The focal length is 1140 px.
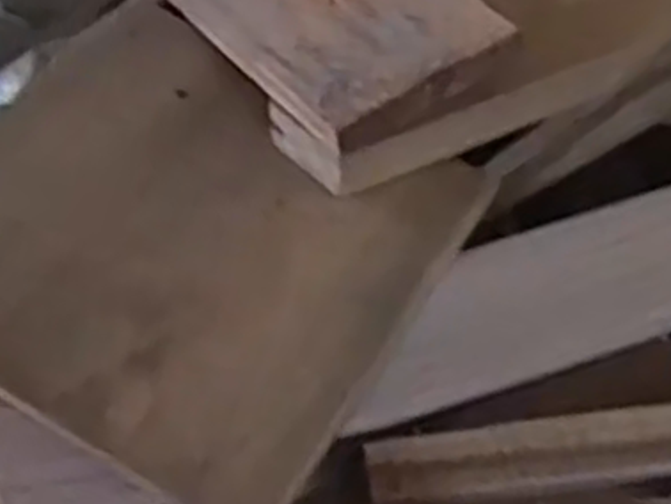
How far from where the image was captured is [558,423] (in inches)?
23.71

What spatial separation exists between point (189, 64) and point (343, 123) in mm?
140

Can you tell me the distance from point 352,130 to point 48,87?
0.201 metres

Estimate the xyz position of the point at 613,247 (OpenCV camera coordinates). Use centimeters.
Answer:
(15.5, -0.3, 64.4)

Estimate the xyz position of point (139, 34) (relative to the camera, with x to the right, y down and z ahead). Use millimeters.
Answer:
(-117, -130, 674)

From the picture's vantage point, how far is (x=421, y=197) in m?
0.630

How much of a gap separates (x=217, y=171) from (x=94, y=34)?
127 mm

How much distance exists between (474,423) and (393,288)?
0.084 m

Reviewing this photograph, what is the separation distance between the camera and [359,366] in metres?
0.570

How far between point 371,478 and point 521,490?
0.076 meters

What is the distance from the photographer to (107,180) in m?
0.626

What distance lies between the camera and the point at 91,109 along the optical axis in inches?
25.55

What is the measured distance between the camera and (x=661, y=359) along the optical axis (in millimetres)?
640

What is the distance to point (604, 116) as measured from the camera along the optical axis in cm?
69.5

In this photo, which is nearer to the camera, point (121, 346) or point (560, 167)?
point (121, 346)

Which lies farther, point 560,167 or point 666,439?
point 560,167

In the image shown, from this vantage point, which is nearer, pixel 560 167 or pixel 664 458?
pixel 664 458

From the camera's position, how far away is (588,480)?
589 mm

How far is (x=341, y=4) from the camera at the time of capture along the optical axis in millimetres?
640

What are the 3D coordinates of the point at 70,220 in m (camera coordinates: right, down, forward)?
(-0.144, -0.017, 0.614)

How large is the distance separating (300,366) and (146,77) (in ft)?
0.669
